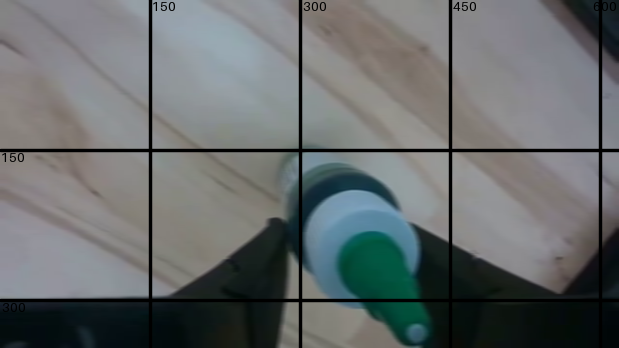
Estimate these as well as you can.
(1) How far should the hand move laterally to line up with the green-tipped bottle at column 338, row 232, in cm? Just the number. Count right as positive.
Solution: -0.4
